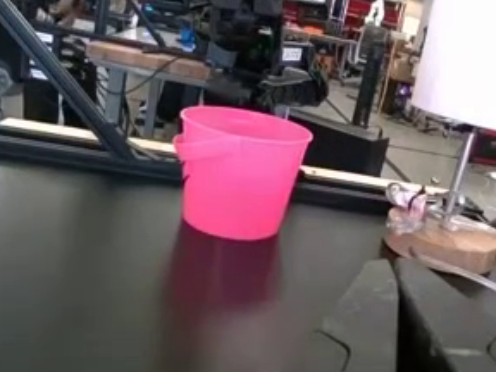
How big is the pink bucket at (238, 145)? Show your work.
Real size ≈ 12.1 cm
Edges: (180, 160), (292, 188)
Apparent size = √((292 − 180)² + (188 − 160)²) = 115 px
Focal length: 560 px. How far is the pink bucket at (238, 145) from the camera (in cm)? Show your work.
Depth = focal length × real size ÷ apparent size = 560 × 12.1 ÷ 115 = 58.9 cm
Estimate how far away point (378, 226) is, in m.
0.74
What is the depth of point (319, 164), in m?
2.86
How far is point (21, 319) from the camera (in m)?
0.38
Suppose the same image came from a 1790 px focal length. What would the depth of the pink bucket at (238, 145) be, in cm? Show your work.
Depth = focal length × real size ÷ apparent size = 1790 × 12.1 ÷ 115 = 188.3 cm
